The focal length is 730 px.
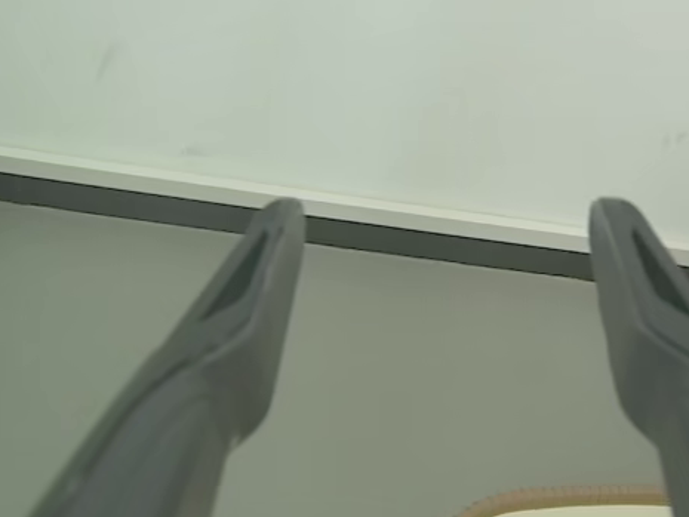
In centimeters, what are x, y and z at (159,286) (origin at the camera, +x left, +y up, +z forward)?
(18.3, -2.7, 76.1)

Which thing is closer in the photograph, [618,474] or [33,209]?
[618,474]

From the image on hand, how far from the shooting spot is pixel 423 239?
31.52 inches

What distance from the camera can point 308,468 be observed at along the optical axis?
0.629 m

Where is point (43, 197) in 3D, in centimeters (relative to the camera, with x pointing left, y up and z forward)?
(31.8, 6.7, 81.4)

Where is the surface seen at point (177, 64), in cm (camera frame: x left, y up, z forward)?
(15.8, 18.7, 70.2)

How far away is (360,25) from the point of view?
2.145 feet

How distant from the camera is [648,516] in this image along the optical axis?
47.4 cm

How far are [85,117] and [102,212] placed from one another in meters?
0.115

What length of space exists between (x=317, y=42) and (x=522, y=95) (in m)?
0.202

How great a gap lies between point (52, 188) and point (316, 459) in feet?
1.359

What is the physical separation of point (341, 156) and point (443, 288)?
187 millimetres

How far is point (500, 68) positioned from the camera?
662 mm

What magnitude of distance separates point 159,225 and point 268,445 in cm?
29.8

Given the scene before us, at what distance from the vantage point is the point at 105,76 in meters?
0.719

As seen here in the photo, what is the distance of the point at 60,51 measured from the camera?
27.81 inches

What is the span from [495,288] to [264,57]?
0.354 metres

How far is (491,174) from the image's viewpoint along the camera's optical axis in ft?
2.417

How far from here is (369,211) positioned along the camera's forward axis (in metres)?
0.774
